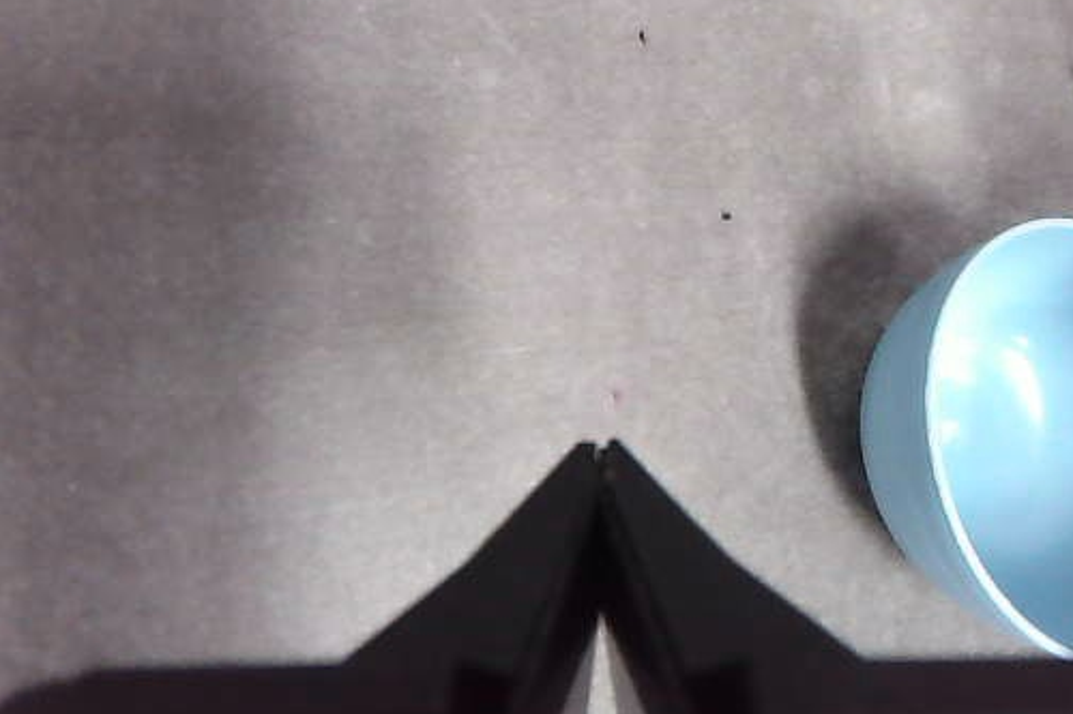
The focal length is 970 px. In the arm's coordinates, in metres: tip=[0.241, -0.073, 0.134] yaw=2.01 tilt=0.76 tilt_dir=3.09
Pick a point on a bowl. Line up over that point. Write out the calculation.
Bowl: at (1063, 438)
Where the gripper would land: (389, 543)
Gap right in the picture ≈ 0.214 m
Gap up in the picture ≈ 0.033 m
Picture right, in the arm's axes = (cos(yaw), sin(yaw)) = (cos(2.01), sin(2.01)) = (-0.425, 0.905)
Picture up, in the arm's axes = (-sin(yaw), cos(yaw)) = (-0.905, -0.425)
Move = gap right * picture right + gap up * picture up = 0.214 * (-0.425, 0.905) + 0.033 * (-0.905, -0.425) = (-0.121, 0.180) m
Target = tip + move = (0.241, -0.073) + (-0.121, 0.180) = (0.120, 0.107) m
Distance to move = sqrt((-0.121)^2 + 0.180^2) = 0.217 m
Already lined up (within 0.02 m)? 0.217 >= 0.02, so no
